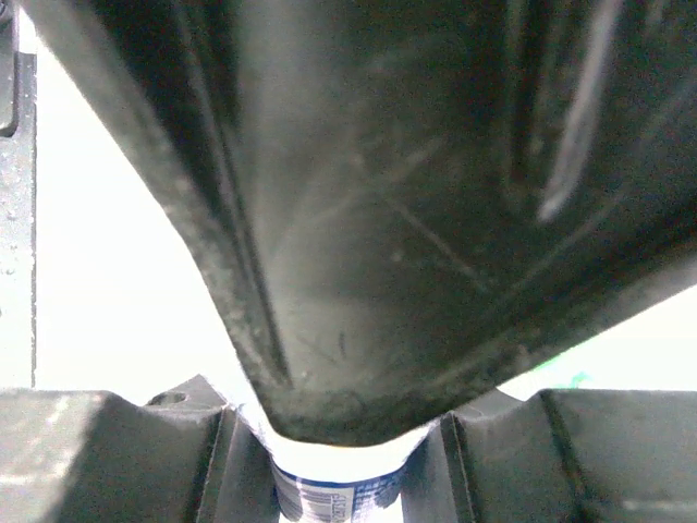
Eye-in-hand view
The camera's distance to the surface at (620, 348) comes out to 16.5in.
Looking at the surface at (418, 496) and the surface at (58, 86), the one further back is the surface at (58, 86).
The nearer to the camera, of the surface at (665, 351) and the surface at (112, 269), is the surface at (112, 269).
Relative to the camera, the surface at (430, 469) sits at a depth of 2.7in.
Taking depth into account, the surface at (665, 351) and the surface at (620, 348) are 2.3in apart.
